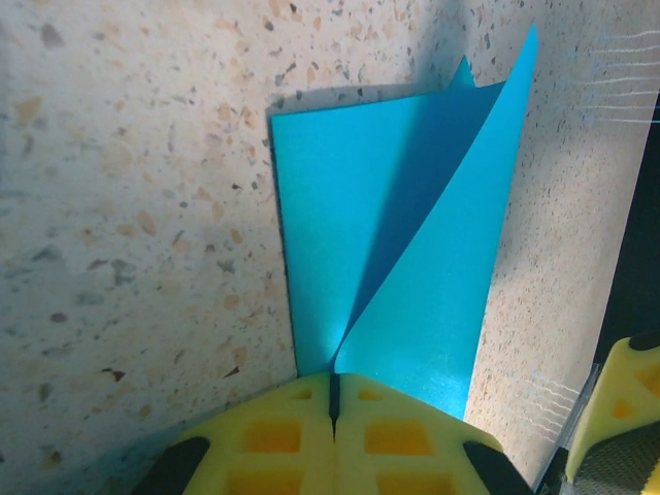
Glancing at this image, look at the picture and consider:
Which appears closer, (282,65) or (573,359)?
(282,65)

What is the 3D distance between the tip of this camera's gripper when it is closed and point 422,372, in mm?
34

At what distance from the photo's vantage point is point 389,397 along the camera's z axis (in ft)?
0.250

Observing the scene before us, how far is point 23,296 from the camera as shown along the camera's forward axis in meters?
0.047

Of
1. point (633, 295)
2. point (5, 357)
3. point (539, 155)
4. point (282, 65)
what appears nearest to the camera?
point (5, 357)

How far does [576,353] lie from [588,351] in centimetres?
9.7

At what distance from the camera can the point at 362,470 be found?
54 mm

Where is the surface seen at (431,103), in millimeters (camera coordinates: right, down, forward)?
(23, -33, 92)

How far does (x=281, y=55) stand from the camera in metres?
0.067

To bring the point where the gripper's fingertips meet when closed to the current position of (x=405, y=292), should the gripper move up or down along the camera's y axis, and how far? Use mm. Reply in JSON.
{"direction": "up", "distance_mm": 23}

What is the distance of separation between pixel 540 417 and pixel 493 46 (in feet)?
1.042

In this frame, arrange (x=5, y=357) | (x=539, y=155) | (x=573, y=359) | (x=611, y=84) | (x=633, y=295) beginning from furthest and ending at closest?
1. (x=633, y=295)
2. (x=573, y=359)
3. (x=611, y=84)
4. (x=539, y=155)
5. (x=5, y=357)

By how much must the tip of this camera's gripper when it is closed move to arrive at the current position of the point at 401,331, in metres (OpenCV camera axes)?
(0.017, -0.012, 0.011)

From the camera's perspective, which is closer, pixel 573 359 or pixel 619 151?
pixel 619 151

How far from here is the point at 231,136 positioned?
64 millimetres

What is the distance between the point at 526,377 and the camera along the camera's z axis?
260 mm

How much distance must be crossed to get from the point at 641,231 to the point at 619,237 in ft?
0.444

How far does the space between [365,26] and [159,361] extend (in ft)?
0.241

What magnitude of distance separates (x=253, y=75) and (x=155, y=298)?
3.8 centimetres

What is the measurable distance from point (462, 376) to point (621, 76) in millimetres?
279

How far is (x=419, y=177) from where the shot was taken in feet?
0.310

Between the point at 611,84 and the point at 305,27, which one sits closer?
the point at 305,27

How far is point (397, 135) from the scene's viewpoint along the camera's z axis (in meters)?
0.088

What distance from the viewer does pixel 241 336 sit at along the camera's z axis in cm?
7.4

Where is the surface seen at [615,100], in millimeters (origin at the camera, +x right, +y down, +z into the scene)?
(205, -105, 285)

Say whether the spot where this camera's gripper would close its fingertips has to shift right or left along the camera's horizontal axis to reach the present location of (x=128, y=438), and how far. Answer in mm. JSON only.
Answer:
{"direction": "left", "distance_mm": 32}

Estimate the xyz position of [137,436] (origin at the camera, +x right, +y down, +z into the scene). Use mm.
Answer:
(-30, 30, 62)
